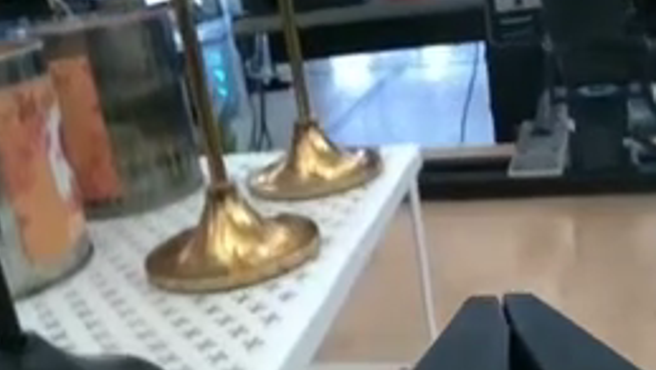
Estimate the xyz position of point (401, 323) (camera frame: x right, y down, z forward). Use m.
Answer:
(0.049, 0.090, 0.533)

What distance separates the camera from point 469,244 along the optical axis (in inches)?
25.17

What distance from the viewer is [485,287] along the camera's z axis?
0.56 m

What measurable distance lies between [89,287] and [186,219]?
0.225 feet

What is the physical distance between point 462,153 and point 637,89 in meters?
0.21

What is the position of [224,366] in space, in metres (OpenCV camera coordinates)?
(-0.029, 0.052, 0.238)

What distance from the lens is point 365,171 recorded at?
1.252 feet

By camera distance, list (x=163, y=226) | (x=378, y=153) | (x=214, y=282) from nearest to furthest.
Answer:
1. (x=214, y=282)
2. (x=163, y=226)
3. (x=378, y=153)

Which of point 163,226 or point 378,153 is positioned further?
point 378,153

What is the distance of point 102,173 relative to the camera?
384mm

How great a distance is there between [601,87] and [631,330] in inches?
11.37

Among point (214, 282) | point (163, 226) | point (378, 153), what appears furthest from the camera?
point (378, 153)

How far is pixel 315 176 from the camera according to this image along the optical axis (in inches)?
14.83

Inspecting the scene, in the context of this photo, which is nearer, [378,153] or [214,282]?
[214,282]

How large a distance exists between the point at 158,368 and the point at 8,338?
3.8 centimetres

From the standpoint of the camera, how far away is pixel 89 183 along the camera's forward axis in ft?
1.26

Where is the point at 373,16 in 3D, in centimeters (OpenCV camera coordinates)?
(6.3, -22.2, 107.8)

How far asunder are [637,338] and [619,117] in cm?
28.7

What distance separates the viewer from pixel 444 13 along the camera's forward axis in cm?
105.3

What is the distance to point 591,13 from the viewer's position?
18.87 inches

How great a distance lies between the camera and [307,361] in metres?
0.25
